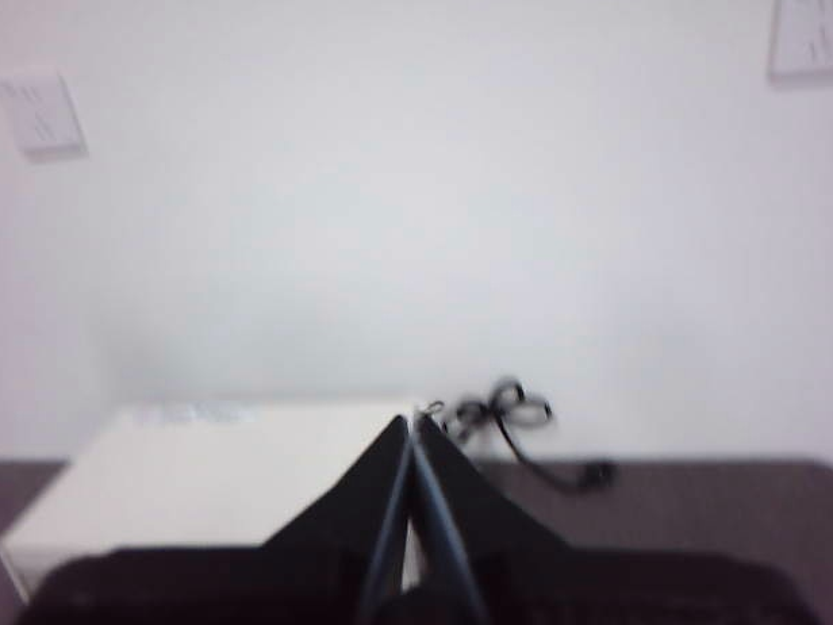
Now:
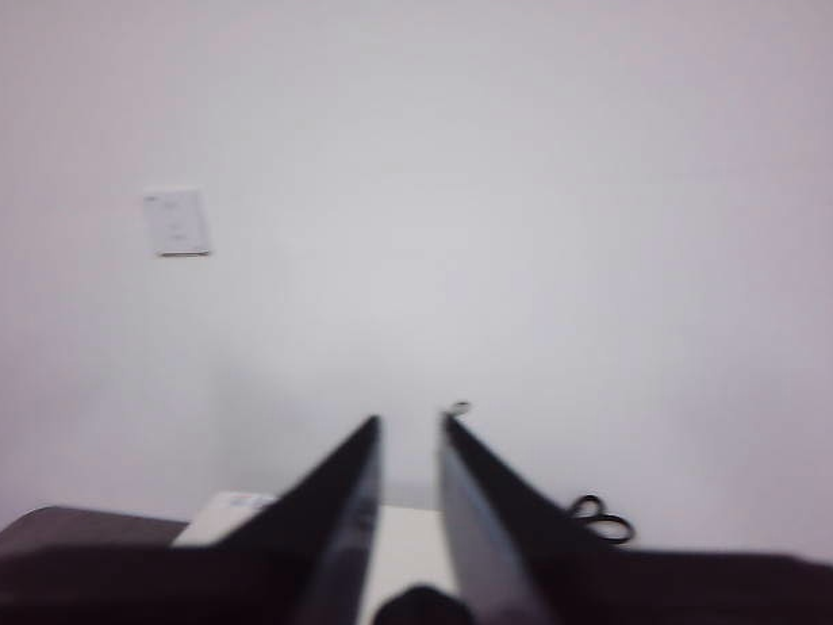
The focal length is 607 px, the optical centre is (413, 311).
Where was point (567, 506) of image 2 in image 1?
[487, 392]
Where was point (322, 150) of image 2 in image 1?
[201, 19]
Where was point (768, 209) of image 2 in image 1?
[674, 68]
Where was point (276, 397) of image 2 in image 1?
[177, 308]
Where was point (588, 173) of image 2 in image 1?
[494, 36]
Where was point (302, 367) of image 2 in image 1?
[203, 273]
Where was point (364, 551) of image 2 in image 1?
on the gripper
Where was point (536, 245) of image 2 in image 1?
[443, 121]
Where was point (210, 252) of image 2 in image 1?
[80, 146]
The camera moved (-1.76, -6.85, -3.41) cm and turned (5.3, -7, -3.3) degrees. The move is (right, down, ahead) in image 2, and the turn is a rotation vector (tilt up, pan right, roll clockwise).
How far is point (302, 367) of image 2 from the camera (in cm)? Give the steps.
In image 1: (203, 273)
Lens distortion: small
With the camera's turn undone = (203, 273) rotated by (-5.3, 7, 3.3) degrees = (284, 320)
Shift in y = 320 - 367 = -47 px
Pixels from centre = 320 - 311 = 9 px
Depth = (focal length × move down - pixels from centre × move ahead) / shift = (607 × (-6.85) - 9 × (-3.41)) / (-47) = (-4157.95 - (-30.69)) / (-47) = -4127.26 / (-47) = 87.8 cm
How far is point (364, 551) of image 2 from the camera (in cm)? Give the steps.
In image 1: it moves with the camera, so can't triangulate
Depth by eye ≈ 10.8 cm
